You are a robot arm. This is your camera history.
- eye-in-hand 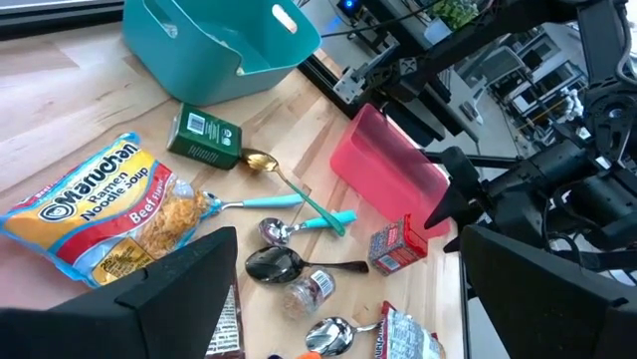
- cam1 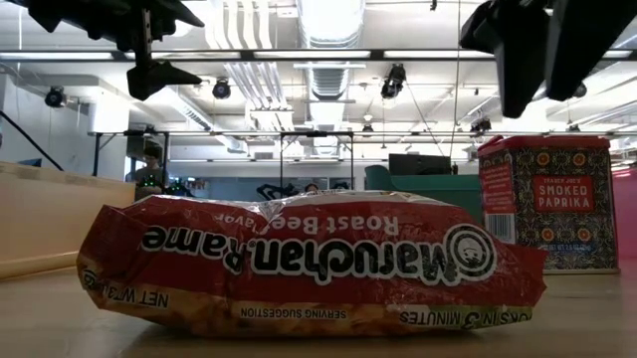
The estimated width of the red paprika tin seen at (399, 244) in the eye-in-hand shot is 89 mm.
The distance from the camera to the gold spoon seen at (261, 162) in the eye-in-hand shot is 442 mm.
